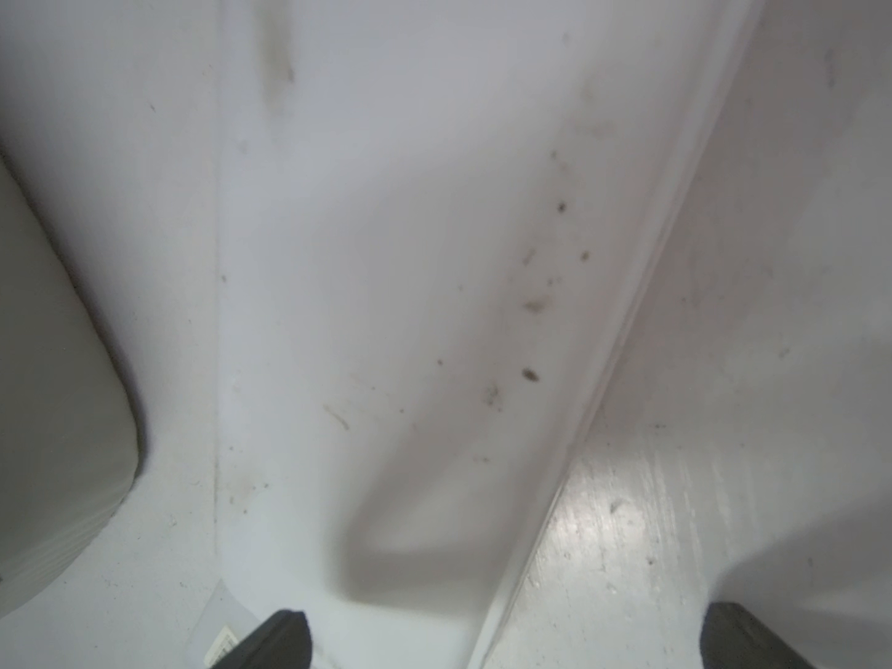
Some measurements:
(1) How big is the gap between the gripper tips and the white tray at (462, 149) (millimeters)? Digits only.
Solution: 92
